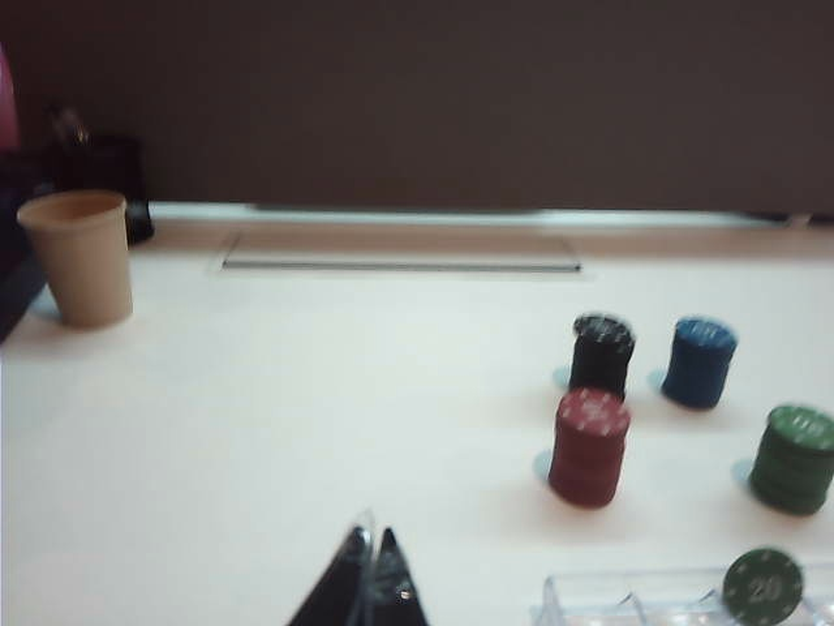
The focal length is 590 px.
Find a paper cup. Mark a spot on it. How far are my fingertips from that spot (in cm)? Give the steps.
Where the fingertips would meet: at (370, 552), depth ~ 9.5 cm
Paper cup: at (82, 256), depth ~ 45.4 cm
Forward = object depth - fingertip depth = 45.4 - 9.5 = 35.9 cm
Right of the fingertips ~ -25.4 cm
Down from the fingertips ~ -8.3 cm
Total distance = sqrt(forward**2 + right**2 + down**2) = sqrt(35.9**2 + (-25.4)**2 + (-8.3)**2) = 44.8 cm
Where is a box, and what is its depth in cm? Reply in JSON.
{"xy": [626, 604], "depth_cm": 28.5}
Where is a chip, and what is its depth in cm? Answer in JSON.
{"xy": [762, 588], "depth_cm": 27.1}
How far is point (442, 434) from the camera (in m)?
0.386
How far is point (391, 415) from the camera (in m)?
0.402
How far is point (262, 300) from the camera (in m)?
0.539
